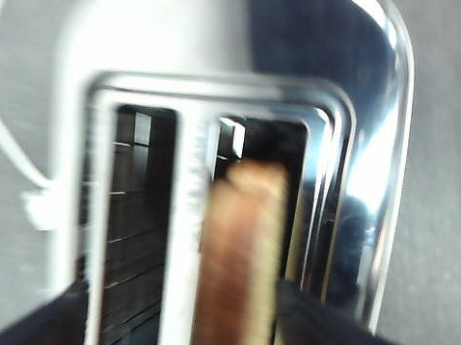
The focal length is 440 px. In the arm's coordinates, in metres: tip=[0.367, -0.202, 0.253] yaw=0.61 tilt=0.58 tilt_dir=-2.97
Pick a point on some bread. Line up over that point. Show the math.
Bread: pixel (240, 281)
Spot straight below the gripper: (251, 254)
Error right in the picture ≈ -0.004 m
Error up in the picture ≈ -0.012 m
Picture right, in the arm's axes = (cos(yaw), sin(yaw)) = (cos(0.61), sin(0.61)) = (0.820, 0.573)
Picture up, in the arm's axes = (-sin(yaw), cos(yaw)) = (-0.573, 0.820)
Move = error right · picture right + error up · picture up = -0.004 · (0.820, 0.573) + (-0.012) · (-0.573, 0.820) = (0.004, -0.012) m
Target = tip + move = (0.367, -0.202) + (0.004, -0.012) = (0.371, -0.214) m
Distance to move = √(0.004² + (-0.012)²) = 0.013 m
Lined up before moving (within 0.02 m)? 0.013 < 0.02, so yes
